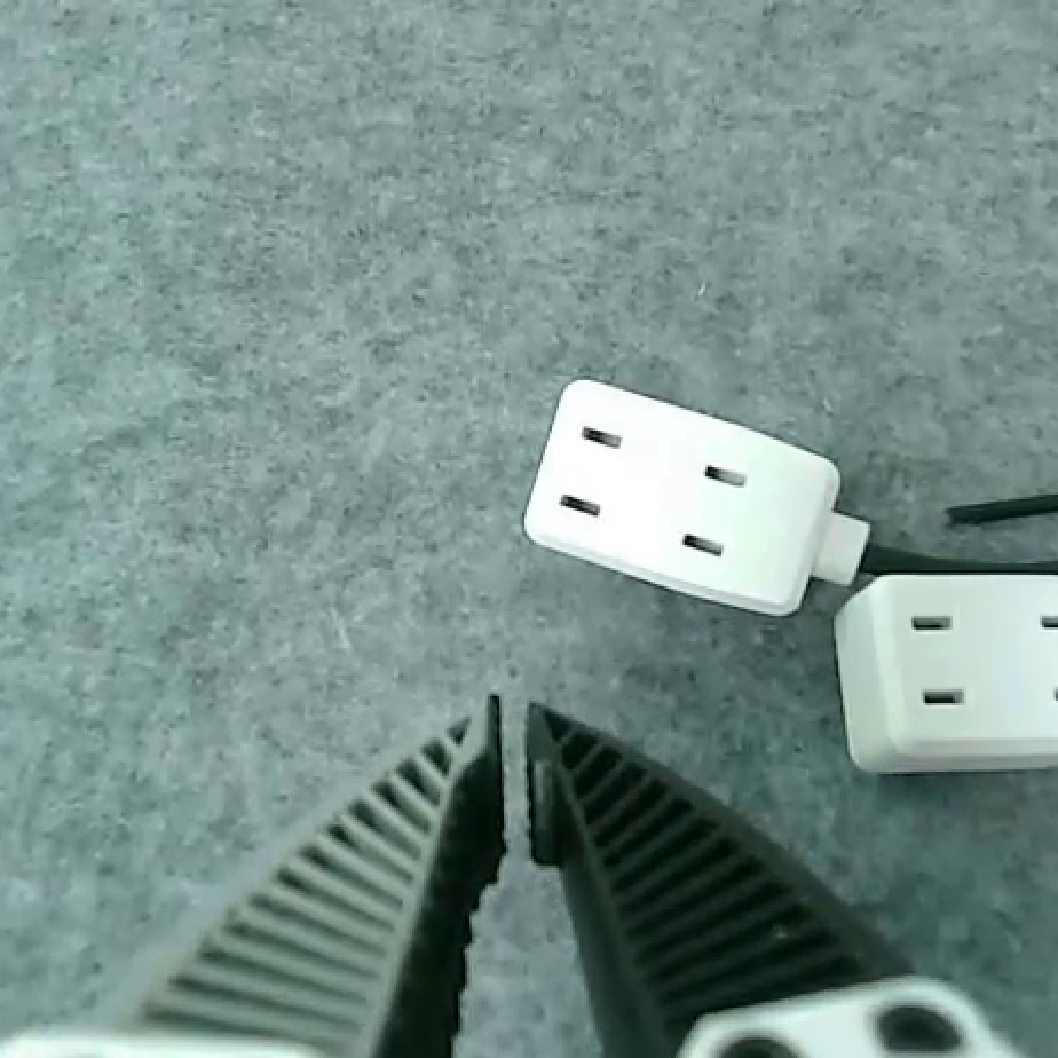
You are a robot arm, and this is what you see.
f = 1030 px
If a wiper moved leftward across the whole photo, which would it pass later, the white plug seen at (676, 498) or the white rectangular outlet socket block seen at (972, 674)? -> The white plug
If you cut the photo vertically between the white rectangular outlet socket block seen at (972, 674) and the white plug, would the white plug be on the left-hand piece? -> Yes
